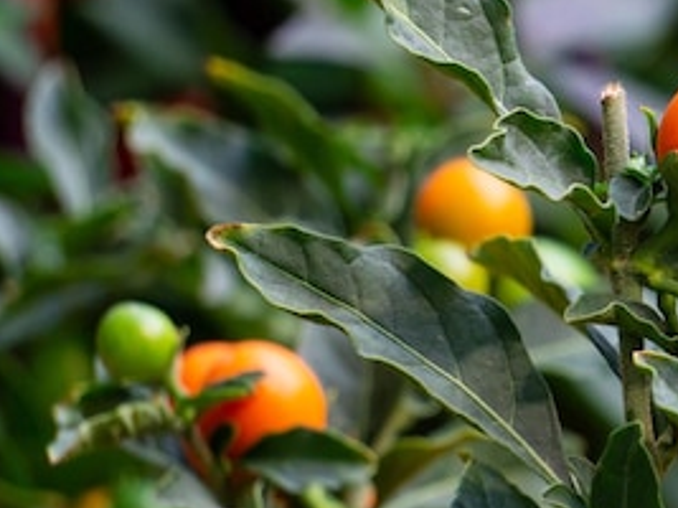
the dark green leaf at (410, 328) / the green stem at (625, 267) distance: 0.024 m
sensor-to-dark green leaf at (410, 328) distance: 0.315 m
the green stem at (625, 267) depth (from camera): 0.312 m
